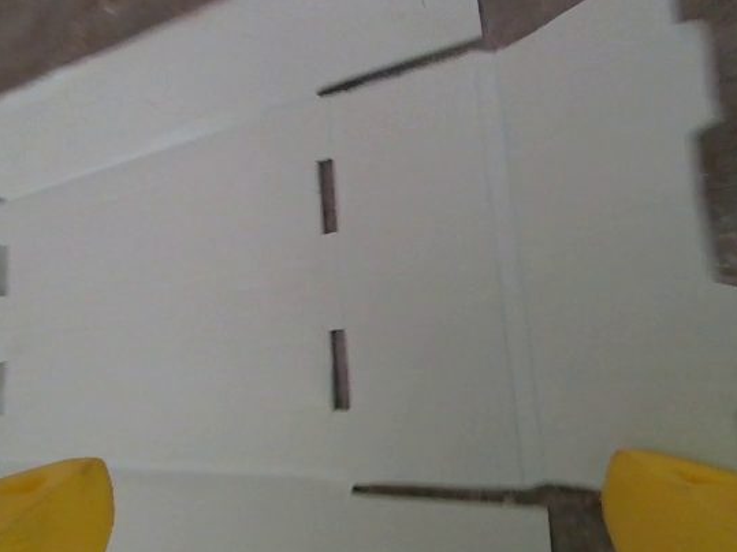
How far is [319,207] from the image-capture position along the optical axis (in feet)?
0.472

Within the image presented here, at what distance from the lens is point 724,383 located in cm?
10.2

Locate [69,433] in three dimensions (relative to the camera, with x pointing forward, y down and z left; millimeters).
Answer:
(177, 54, 102)

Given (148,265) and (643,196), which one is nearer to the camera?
(643,196)

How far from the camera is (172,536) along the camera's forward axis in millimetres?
154

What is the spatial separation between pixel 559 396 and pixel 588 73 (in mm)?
71

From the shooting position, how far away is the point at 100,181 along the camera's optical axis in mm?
183

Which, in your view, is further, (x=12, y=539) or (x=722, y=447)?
(x=722, y=447)

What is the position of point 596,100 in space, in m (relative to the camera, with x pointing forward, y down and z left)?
(0.117, -0.038, -0.049)

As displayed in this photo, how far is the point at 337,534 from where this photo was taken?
132 millimetres

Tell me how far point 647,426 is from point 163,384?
0.130 m

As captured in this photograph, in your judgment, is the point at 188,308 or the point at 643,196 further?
the point at 188,308

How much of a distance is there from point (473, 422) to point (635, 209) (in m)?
0.057

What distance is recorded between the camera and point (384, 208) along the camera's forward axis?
135mm

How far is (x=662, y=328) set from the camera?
0.107 metres

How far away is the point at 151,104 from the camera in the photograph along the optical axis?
0.576 ft

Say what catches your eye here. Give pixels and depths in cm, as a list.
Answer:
- paper box (320, 295): 14.1 cm

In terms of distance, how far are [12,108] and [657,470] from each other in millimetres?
247
